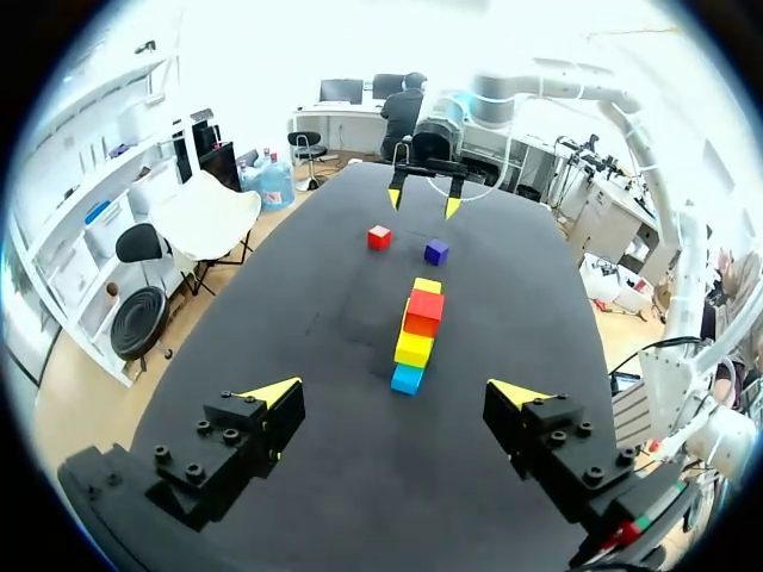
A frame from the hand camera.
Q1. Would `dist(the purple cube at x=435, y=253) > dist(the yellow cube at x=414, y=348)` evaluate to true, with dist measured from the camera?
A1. yes

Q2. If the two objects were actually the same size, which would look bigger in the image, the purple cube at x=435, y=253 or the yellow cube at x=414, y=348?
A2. the yellow cube

